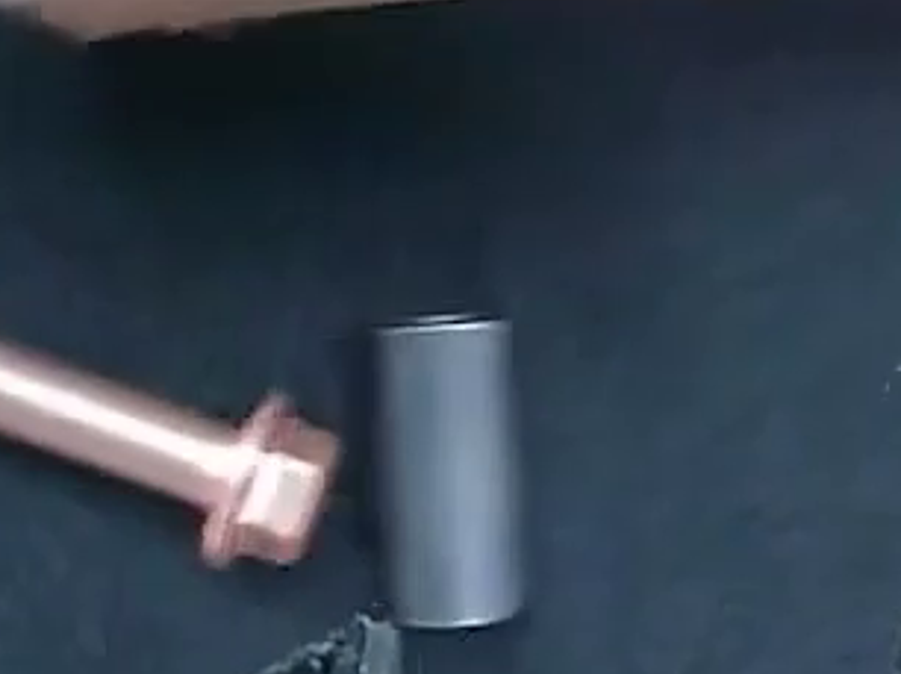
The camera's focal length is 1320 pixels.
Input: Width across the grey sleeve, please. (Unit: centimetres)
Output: 1.7 centimeters
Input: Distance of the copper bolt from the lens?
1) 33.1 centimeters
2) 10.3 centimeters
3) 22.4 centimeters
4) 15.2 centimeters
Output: 4
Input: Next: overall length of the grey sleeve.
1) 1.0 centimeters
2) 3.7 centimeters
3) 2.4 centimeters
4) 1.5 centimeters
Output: 2
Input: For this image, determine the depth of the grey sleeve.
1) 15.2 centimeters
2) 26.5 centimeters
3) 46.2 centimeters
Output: 1
